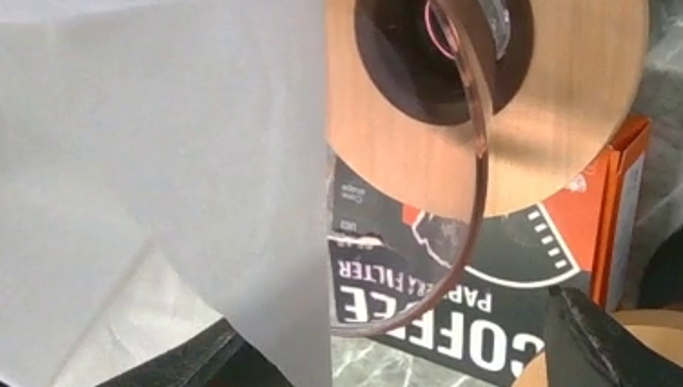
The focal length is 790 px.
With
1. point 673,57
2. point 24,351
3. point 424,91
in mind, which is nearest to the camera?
point 24,351

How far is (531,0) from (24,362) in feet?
0.50

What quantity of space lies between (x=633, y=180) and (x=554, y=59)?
13.9 cm

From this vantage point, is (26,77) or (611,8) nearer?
(26,77)

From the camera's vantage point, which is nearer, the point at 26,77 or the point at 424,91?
the point at 26,77

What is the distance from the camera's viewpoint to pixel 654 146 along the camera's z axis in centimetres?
34.7

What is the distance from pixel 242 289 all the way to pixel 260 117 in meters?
0.02

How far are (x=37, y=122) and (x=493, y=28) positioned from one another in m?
0.14

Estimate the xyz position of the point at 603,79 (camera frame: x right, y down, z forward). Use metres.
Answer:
(0.072, -0.032, 0.210)

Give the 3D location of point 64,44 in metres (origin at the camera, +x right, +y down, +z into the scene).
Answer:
(-0.040, -0.022, 0.122)

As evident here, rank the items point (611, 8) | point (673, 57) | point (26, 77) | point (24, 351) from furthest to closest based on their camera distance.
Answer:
point (673, 57)
point (611, 8)
point (24, 351)
point (26, 77)

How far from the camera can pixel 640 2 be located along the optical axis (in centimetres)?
20.0

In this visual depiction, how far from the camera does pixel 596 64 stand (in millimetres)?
210

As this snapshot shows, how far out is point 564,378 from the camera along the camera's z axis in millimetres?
118

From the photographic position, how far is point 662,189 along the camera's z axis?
0.35m

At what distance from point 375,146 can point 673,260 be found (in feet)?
0.55

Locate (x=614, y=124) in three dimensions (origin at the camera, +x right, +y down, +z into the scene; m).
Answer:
(0.076, -0.019, 0.212)

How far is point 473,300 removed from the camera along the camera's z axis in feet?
1.20

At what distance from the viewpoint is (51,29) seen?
0.401 feet

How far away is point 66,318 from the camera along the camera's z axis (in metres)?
0.16

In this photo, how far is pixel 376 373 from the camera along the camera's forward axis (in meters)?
0.49

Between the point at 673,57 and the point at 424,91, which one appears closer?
the point at 424,91

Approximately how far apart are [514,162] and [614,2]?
0.183 ft
